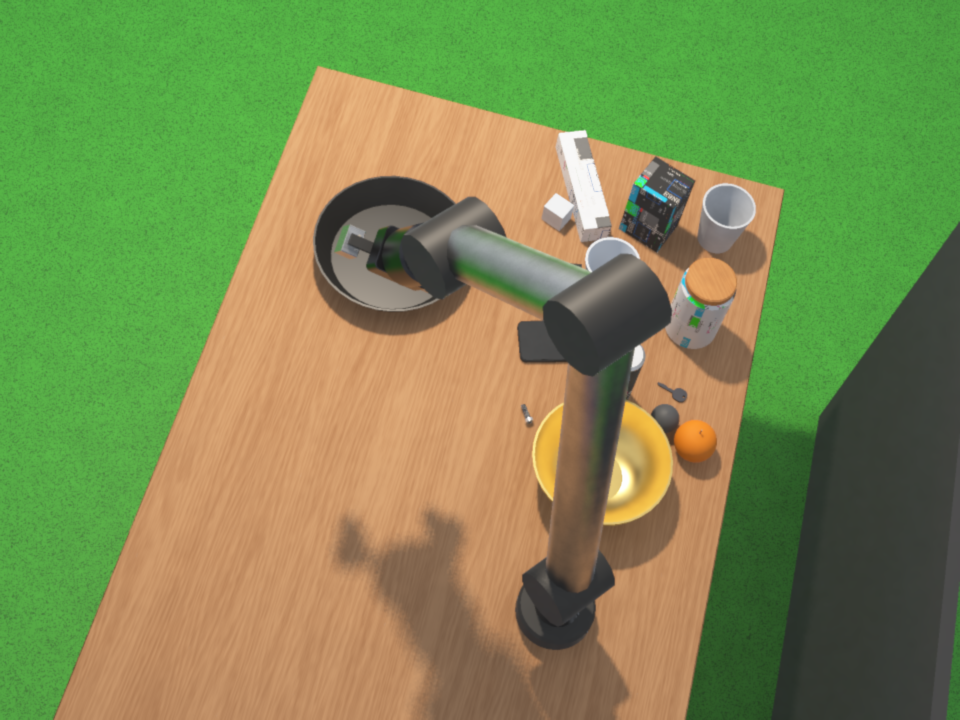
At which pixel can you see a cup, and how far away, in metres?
(726,213), 2.186 metres

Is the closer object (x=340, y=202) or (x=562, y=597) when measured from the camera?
(x=562, y=597)

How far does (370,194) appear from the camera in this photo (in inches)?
84.74

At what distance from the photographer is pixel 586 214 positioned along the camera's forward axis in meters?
2.153

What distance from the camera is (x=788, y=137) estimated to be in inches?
126.58

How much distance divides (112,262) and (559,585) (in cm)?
154.5

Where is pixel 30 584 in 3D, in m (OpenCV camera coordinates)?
(-0.834, 0.416, 2.578)

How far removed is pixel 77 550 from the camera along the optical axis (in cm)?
261.6

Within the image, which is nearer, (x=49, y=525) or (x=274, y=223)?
(x=274, y=223)

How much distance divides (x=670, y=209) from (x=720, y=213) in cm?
15.1

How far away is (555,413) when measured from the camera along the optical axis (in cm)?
196.5

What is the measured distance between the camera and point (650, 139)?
3177 mm

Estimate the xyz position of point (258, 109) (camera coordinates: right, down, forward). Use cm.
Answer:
(-49.7, -56.2, 311.8)

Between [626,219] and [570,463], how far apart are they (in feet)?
2.543

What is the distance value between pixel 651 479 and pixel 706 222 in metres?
0.423

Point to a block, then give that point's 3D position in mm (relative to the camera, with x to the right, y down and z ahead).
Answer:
(557, 212), at (120, -228, 2151)

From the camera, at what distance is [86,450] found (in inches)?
106.66

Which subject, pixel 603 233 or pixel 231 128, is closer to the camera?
pixel 603 233

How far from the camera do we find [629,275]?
1.257 metres
